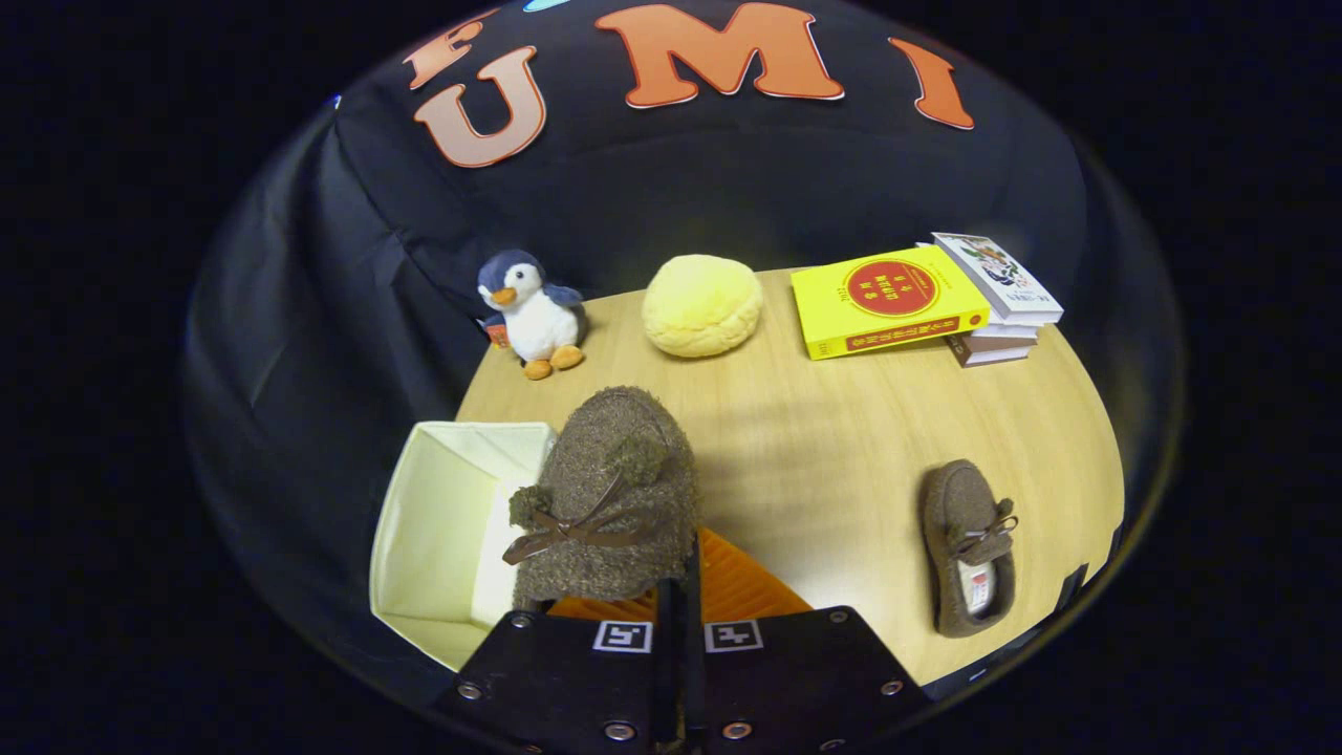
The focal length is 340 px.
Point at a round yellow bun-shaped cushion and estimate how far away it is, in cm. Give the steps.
Pixel: (701, 305)
Edge pixels: (643, 301), (761, 313)
Apparent span = √((761 - 643)² + (313 - 301)²) = 119 px
True span ≈ 15.7 cm
Depth = focal length × true span / apparent span = 340 × 15.7 / 119 = 44.9 cm
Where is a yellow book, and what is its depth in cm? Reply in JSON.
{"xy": [886, 305], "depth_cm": 38.7}
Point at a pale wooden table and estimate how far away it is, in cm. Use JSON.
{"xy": [839, 461], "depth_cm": 34.7}
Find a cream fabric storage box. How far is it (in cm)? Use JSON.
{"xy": [440, 523], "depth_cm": 29.6}
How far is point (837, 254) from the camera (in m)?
0.56
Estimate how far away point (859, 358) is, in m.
0.42
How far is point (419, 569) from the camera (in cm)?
24.2
